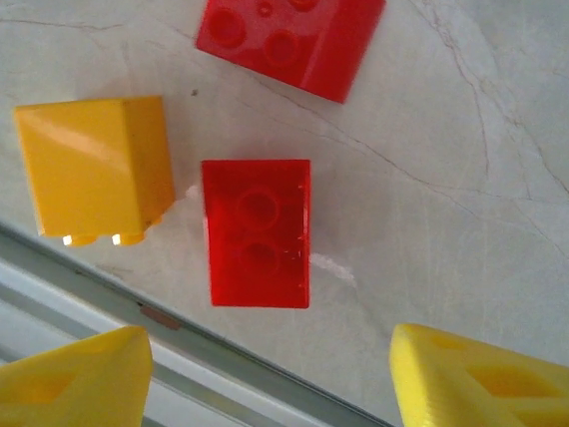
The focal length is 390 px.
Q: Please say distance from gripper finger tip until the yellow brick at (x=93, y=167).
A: 67 mm
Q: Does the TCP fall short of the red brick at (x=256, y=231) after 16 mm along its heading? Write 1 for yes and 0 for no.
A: 1
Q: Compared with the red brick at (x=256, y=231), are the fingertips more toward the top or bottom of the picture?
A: bottom
